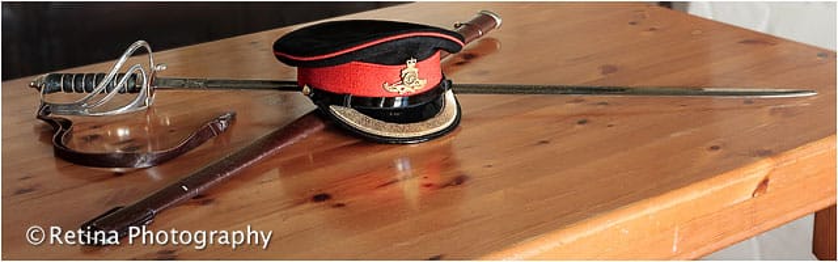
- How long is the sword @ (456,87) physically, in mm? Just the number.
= 1016
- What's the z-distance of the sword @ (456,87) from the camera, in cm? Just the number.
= 253.5
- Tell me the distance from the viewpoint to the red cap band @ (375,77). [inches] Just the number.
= 93.5
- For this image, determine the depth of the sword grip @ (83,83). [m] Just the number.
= 2.414
